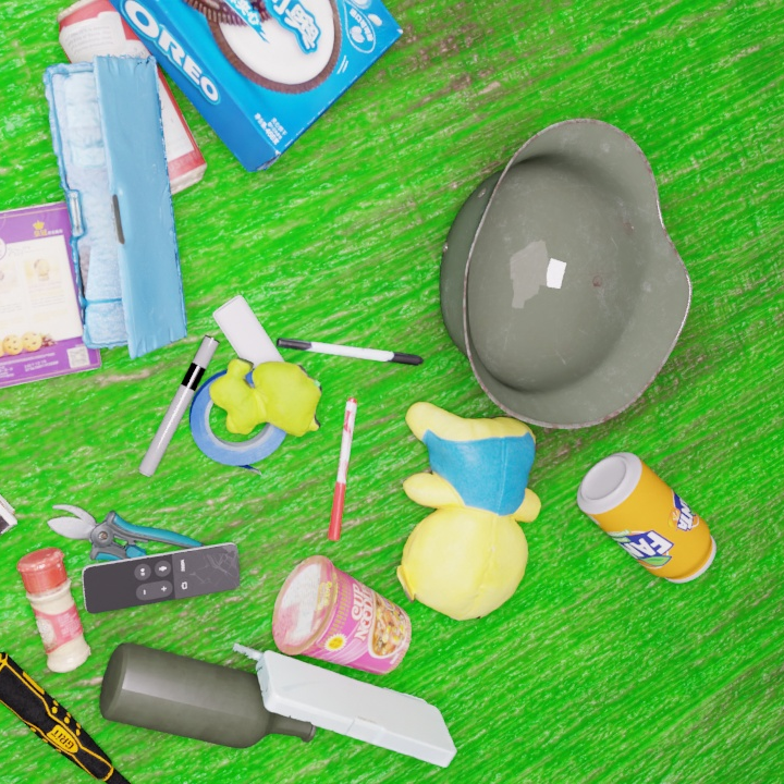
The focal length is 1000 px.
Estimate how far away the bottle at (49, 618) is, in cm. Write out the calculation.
Opposite edges: (36, 550), (73, 670)
Physical span ≈ 11.3 cm
Span in the image = sqrt((73 - 36)^2 + (670 - 550)^2) = 126 px
Depth = focal length * physical span / span in the image = 1000 * 11.3 / 126 = 89.7 cm
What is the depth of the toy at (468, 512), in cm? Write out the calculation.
Opposite edges: (475, 417), (463, 620)
Physical span ≈ 20.1 cm
Span in the image = sqrt((475 - 463)^2 + (620 - 417)^2) = 203 px
Depth = focal length * physical span / span in the image = 1000 * 20.1 / 203 = 99.0 cm
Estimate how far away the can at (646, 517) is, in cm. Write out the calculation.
Opposite edges: (592, 466), (705, 570)
Physical span ≈ 16.1 cm
Span in the image = sqrt((705 - 592)^2 + (570 - 466)^2) = 154 px
Depth = focal length * physical span / span in the image = 1000 * 16.1 / 154 = 104.5 cm
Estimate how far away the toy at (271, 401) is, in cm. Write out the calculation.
Opposite edges: (210, 395), (320, 395)
Physical span ≈ 10.0 cm
Span in the image = 320 - 210 = 110 px
Depth = focal length * physical span / span in the image = 1000 * 10.0 / 110 = 90.9 cm
